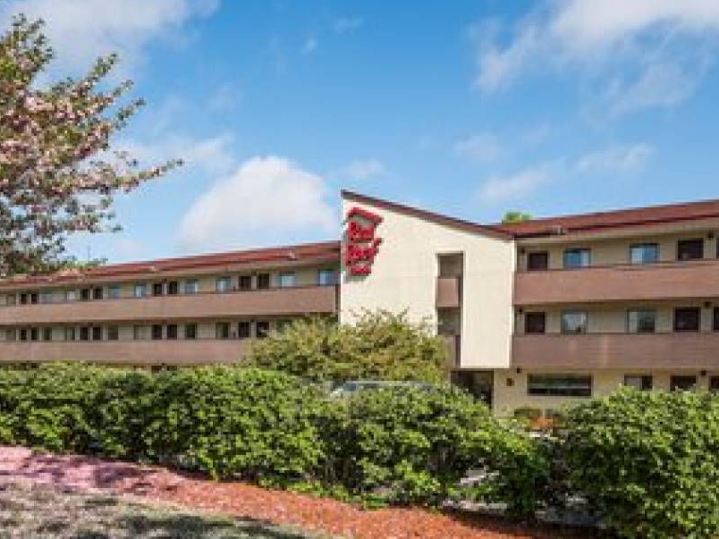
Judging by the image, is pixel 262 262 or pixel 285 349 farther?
pixel 262 262

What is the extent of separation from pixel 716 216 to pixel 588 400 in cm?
2493

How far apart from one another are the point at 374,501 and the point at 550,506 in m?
2.64

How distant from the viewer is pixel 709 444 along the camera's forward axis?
10086mm

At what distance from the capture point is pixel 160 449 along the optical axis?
51.7 feet

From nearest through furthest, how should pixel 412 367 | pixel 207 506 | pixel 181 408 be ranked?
pixel 207 506 < pixel 181 408 < pixel 412 367

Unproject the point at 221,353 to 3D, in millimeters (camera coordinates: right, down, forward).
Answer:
(-8215, 4998, 49572)

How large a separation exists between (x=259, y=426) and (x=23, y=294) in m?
62.6

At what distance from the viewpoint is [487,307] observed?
1563 inches

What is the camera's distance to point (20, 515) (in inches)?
411

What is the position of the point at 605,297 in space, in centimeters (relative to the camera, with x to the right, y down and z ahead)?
(1057, 119, 3583)

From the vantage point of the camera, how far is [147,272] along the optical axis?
58.0 meters

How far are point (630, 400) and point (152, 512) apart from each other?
21.3 ft

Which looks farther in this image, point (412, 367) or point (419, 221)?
point (419, 221)

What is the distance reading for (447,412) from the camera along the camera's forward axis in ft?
42.0

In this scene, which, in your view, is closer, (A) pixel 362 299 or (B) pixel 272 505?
(B) pixel 272 505

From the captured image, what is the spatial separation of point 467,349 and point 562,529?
93.6ft

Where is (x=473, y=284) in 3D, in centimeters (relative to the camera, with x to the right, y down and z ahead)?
(551, 73, 4031)

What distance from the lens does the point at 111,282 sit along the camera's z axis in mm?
61331

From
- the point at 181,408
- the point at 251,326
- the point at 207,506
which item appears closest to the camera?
the point at 207,506

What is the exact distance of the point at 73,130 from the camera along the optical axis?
13771 mm

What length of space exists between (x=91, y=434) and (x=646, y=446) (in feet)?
37.9

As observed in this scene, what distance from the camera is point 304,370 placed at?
33.8m
